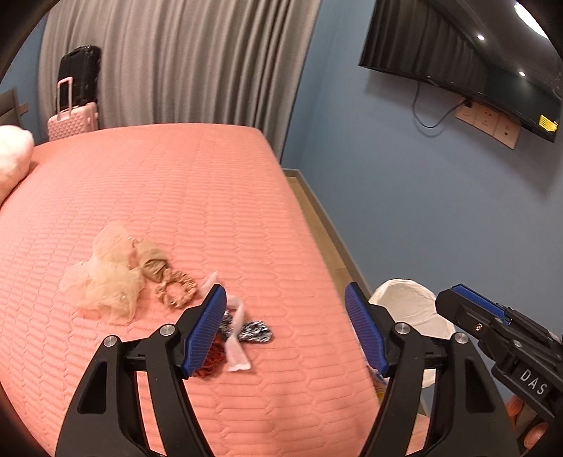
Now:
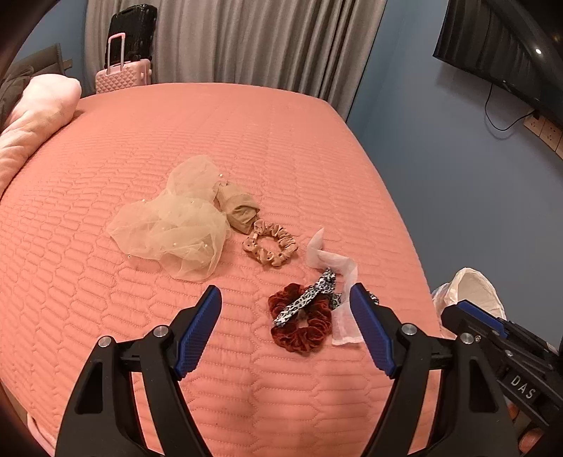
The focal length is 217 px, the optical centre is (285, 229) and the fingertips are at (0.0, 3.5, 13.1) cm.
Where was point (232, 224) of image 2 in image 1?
[147, 275]
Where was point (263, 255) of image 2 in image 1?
[167, 300]
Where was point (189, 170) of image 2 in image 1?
[106, 237]
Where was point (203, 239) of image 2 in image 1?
[121, 292]
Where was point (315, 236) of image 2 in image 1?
[210, 279]
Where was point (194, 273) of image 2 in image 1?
[122, 318]
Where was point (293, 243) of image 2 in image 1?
[194, 286]
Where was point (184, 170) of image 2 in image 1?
[103, 237]
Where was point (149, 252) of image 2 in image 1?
[90, 303]
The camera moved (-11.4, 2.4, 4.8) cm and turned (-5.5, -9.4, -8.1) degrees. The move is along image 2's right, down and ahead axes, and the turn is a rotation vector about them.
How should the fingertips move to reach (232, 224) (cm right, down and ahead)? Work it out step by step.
In image 1: (147, 275)
Lens distortion: too large to triangulate
Estimated depth: about 30.0 cm
Right of the camera: about -7.5 cm
Down from the camera: about -0.8 cm
Offset = (right, down, depth) - fingertips = (-7.5, -0.8, 30.0) - (0.0, 3.5, 13.1) = (-7.5, -4.3, 16.9) cm
Would closing now pinch that exact spot? no
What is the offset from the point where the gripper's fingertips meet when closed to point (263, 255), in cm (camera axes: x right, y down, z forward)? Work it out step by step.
In image 1: (167, 300)
Lens distortion: too large to triangulate
Estimated depth: about 26.5 cm
Right of the camera = (x - centre x) * depth / focal length = (263 - 285) * 26.5 / 217 = -2.7 cm
Down from the camera = (y - centre y) * depth / focal length = (255 - 229) * 26.5 / 217 = 3.2 cm
Offset = (right, down, depth) - fingertips = (-2.7, 3.2, 26.5) - (0.0, 3.5, 13.1) = (-2.7, -0.3, 13.4) cm
Would closing now pinch that exact spot? no
